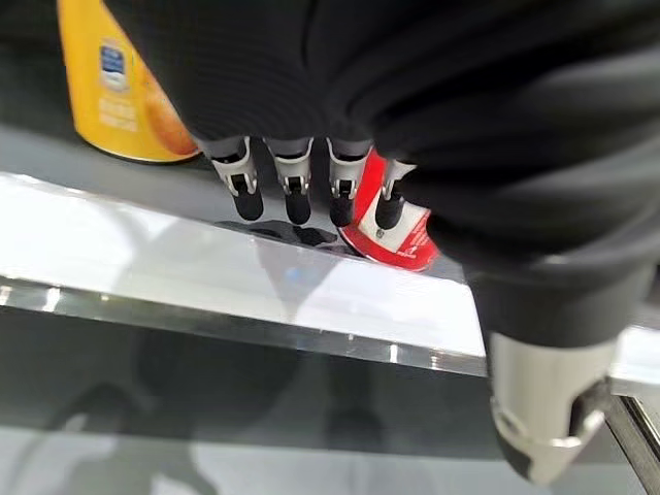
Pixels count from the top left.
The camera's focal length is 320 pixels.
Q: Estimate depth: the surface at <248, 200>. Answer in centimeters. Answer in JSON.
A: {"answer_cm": 15.3}
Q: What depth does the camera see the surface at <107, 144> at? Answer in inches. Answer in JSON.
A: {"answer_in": 6.5}
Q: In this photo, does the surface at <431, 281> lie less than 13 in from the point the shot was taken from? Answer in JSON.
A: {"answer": true}
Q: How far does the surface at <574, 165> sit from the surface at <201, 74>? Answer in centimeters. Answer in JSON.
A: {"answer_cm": 7.1}
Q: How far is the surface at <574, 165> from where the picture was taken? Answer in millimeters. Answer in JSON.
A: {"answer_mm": 41}
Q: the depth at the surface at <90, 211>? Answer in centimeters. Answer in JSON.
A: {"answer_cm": 12.3}
